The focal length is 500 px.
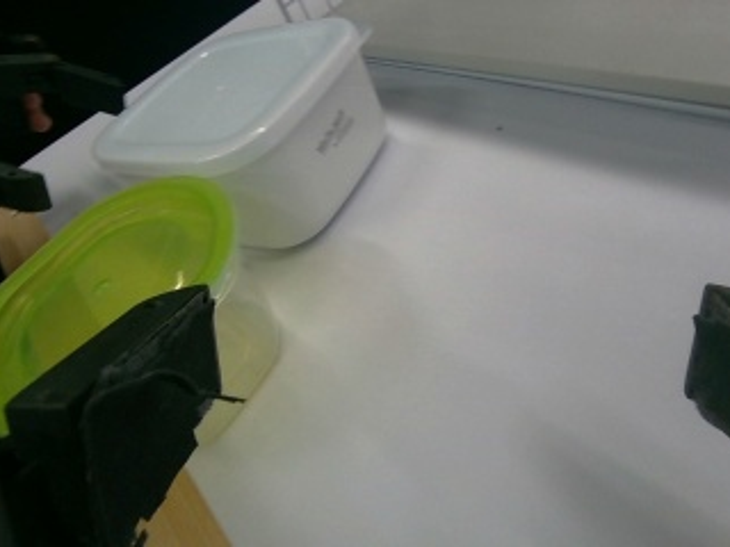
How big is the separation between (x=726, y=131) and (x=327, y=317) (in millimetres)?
182

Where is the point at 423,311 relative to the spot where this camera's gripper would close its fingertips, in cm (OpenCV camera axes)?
(0.5, 0.8, 8.4)

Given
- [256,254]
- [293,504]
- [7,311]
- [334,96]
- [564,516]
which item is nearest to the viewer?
[564,516]

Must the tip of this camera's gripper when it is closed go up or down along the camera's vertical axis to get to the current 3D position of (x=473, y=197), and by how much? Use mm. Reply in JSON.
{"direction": "up", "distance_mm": 41}

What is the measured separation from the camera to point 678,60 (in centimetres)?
20.6

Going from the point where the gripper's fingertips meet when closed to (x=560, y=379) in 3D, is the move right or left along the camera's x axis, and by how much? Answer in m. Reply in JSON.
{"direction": "right", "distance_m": 0.045}

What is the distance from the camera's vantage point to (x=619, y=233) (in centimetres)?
18.0

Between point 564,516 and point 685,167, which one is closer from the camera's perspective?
point 564,516

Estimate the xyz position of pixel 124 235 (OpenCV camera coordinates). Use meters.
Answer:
(-0.093, -0.015, 0.202)

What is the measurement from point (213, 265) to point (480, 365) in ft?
0.31

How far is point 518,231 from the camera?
0.20 m

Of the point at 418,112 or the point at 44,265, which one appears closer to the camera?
the point at 44,265

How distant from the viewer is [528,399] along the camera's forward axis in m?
0.16

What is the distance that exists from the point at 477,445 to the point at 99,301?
0.473 feet

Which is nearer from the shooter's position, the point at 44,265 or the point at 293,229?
the point at 44,265

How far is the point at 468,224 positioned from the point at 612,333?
7.9cm

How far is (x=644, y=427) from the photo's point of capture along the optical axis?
13.6 centimetres

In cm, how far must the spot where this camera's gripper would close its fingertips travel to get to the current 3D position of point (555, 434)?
6.7

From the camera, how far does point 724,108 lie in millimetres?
189

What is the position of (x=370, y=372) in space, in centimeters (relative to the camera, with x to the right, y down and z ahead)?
(0.3, 3.7, 18.7)

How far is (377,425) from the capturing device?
0.565 feet

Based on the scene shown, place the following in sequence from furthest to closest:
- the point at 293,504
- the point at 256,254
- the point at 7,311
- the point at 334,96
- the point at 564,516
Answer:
the point at 256,254 > the point at 334,96 > the point at 7,311 > the point at 293,504 > the point at 564,516

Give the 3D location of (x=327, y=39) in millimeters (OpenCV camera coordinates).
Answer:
(-17, -107, 229)

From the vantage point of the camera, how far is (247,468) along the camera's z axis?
18.3 cm

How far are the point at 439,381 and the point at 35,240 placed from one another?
0.37 meters

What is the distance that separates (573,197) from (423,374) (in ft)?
0.32

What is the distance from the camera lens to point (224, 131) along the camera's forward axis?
0.21m
